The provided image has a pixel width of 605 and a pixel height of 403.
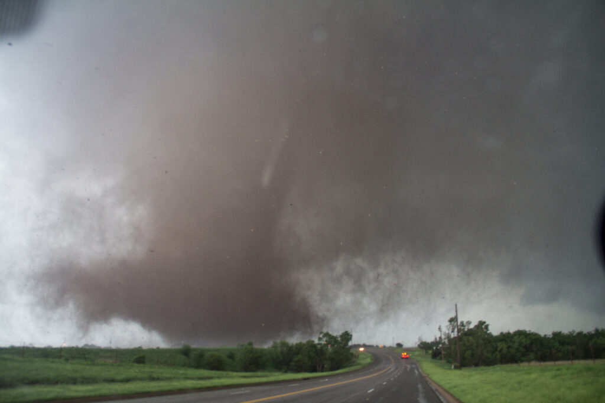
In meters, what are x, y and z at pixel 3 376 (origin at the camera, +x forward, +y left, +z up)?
(25.41, 19.83, -11.61)

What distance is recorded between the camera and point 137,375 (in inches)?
1340

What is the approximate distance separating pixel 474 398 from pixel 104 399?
17.6 meters

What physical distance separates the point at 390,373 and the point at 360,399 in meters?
38.8

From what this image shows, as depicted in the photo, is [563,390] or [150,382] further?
[150,382]

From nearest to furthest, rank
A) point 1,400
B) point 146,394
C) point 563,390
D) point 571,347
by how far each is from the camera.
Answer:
point 563,390 < point 1,400 < point 146,394 < point 571,347

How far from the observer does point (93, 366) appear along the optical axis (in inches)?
1578

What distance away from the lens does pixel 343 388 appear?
27.4 metres

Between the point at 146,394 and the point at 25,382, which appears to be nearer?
the point at 146,394

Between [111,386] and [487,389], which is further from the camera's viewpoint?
[111,386]

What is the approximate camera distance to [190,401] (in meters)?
17.2

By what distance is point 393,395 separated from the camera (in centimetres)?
2262

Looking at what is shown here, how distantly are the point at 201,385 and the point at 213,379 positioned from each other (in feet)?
33.5

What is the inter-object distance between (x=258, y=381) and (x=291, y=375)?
638 inches

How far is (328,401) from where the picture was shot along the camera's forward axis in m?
18.4

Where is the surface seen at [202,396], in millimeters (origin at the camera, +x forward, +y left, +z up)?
(20203, 5245, -10257)

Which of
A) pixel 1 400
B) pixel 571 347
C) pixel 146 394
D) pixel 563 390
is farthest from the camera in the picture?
pixel 571 347

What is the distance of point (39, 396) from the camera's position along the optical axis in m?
18.2

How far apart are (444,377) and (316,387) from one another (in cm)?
1601

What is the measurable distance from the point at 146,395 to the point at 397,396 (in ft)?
45.9

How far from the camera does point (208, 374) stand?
43.1 metres

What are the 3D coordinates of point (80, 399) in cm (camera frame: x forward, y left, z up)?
(1788, 1034, -924)

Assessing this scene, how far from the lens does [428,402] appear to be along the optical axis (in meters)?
19.2
